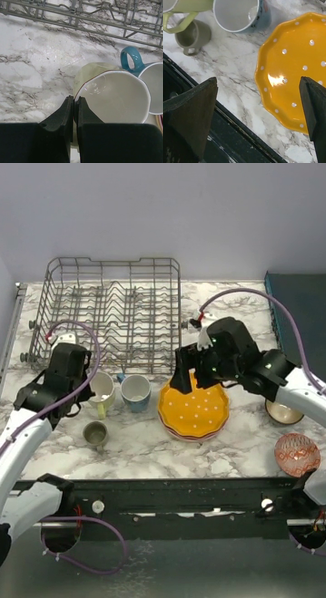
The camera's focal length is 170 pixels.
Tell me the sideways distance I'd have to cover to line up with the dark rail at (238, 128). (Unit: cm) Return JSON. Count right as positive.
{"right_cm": -5.7}
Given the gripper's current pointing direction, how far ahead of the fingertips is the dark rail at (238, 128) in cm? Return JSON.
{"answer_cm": 5.2}
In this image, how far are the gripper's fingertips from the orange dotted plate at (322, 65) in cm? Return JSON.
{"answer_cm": 16.1}
